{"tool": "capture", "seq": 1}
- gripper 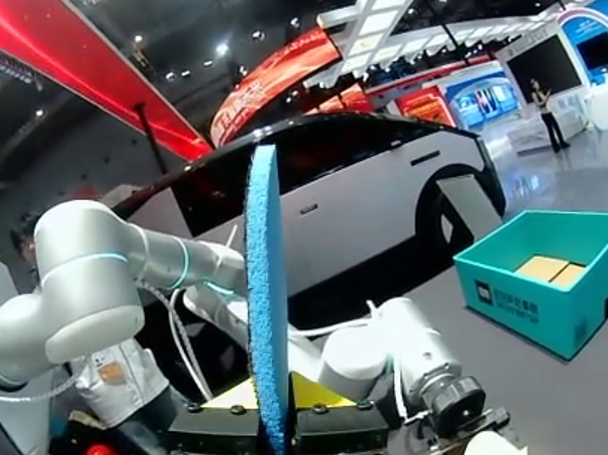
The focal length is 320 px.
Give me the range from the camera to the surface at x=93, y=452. Approximately 1.12 m.
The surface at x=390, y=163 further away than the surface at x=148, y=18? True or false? False.
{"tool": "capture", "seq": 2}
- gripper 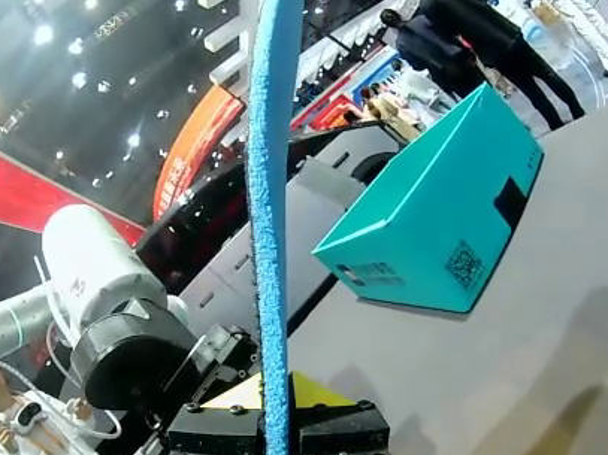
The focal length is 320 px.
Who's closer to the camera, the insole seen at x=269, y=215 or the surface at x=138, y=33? The insole seen at x=269, y=215.
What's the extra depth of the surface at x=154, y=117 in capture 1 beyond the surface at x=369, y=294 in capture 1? Approximately 3.38 m.
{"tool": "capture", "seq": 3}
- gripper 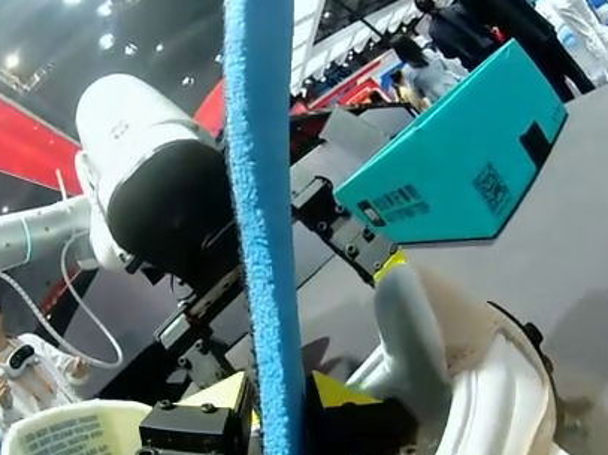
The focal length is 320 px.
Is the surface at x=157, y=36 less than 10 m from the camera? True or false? True.
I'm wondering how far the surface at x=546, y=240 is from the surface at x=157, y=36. Approximately 6.67 m.
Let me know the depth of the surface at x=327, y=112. Approximately 2.70 m.
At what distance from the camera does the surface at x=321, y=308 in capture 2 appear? Approximately 0.84 m.
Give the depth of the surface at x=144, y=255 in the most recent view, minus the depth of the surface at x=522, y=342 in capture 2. -0.06 m.
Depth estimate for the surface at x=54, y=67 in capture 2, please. Approximately 3.58 m.
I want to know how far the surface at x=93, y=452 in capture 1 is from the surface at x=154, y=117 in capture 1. Approximately 6.55 m.
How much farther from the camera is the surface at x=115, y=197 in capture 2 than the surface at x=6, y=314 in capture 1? 6.11 m.
